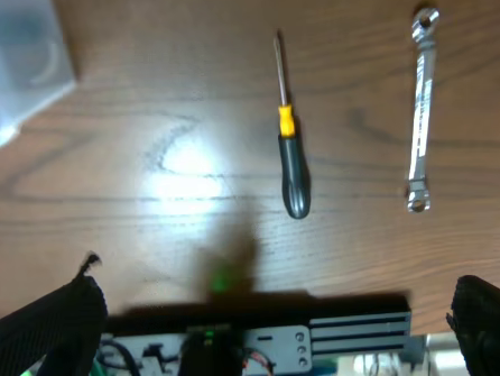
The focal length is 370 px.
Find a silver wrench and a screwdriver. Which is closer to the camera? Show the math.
Silver wrench: pixel (428, 16), depth ≈ 25.5 cm
Screwdriver: pixel (296, 179), depth ≈ 29.4 cm
Compare the depths: 25.5 < 29.4
Answer: silver wrench
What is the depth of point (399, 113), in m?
0.290
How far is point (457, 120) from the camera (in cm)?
29.2
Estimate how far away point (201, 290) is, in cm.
37.0
